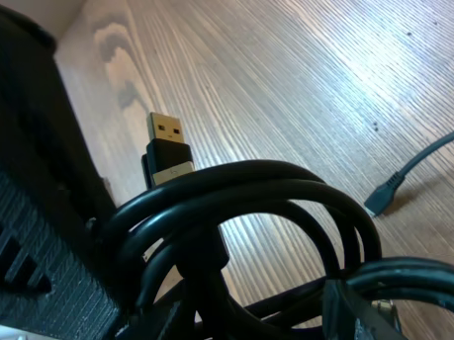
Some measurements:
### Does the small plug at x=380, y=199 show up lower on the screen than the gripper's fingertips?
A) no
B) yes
A

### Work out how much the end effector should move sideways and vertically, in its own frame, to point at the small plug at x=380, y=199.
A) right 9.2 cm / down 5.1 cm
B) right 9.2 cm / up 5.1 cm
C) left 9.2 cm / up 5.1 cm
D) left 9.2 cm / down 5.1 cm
A

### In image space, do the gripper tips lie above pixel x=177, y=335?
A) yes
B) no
A

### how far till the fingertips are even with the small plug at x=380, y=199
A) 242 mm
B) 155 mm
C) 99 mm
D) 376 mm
B

